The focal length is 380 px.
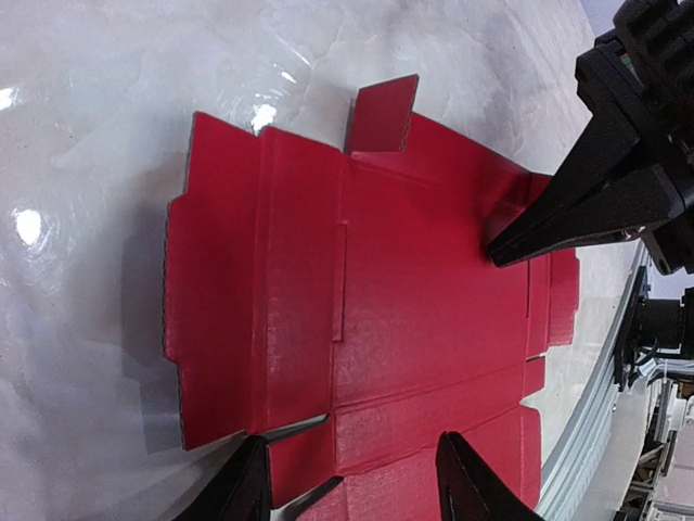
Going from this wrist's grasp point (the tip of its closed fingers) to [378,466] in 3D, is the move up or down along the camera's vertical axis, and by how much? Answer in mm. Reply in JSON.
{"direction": "down", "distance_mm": 20}

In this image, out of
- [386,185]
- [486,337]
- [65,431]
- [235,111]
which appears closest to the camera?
[65,431]

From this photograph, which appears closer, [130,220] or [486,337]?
[130,220]

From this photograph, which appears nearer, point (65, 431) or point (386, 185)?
point (65, 431)

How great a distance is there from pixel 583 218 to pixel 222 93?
0.420ft

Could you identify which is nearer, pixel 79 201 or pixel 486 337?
pixel 79 201

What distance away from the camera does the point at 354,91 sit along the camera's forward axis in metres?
0.119

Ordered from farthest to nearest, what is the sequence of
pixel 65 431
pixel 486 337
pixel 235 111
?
pixel 486 337
pixel 235 111
pixel 65 431

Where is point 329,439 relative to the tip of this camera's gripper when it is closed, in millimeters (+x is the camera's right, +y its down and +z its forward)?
(-7, 3, 13)

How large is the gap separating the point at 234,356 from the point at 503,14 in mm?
246

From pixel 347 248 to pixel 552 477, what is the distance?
26.7cm

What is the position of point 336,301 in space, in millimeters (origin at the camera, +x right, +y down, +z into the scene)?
(-3, 11, 109)

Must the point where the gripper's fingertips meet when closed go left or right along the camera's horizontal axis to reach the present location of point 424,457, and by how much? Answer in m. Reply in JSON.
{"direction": "right", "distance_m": 0.028}

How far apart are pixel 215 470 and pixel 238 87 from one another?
4.08 inches

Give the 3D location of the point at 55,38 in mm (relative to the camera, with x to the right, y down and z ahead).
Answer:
(-71, -54, 62)

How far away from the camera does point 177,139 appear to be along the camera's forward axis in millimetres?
85

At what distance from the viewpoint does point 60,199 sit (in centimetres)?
6.7

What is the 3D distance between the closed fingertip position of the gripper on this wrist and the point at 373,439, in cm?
2.6

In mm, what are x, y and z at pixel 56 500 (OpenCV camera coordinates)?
(-71, 58, 61)

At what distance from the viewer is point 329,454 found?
0.350ft

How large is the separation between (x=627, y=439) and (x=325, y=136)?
2.122 ft

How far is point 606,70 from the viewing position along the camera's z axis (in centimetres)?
11.2

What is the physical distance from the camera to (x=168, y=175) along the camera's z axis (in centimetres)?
8.4

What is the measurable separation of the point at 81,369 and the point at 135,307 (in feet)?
0.065

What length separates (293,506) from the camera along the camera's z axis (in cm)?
10.2

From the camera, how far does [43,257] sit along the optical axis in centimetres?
6.5

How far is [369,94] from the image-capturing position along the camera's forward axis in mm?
111
